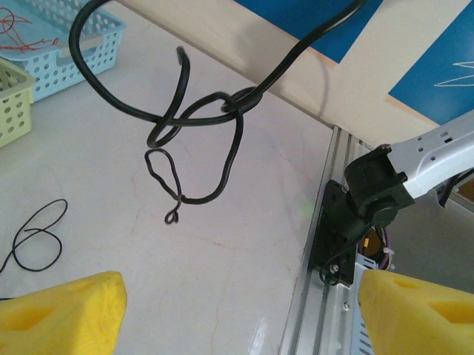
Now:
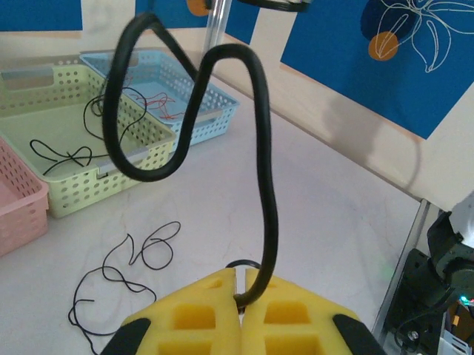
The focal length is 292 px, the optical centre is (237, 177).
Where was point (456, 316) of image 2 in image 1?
[366, 239]
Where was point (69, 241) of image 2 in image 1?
out of view
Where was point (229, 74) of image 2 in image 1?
out of view
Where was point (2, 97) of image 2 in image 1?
out of view
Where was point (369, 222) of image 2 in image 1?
[288, 158]
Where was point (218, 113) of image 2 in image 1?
[99, 40]
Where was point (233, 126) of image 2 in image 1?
[124, 57]
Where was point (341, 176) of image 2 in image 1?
[256, 109]
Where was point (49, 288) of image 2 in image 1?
out of view
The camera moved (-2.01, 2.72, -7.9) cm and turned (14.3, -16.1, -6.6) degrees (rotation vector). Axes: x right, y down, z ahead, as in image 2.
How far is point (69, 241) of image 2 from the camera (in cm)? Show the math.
Same point in image 1: out of view, so can't triangulate
Estimated depth ≈ 37.9 cm
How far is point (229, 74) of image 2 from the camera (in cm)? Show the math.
Same point in image 1: out of view, so can't triangulate
Estimated depth ≈ 91.9 cm
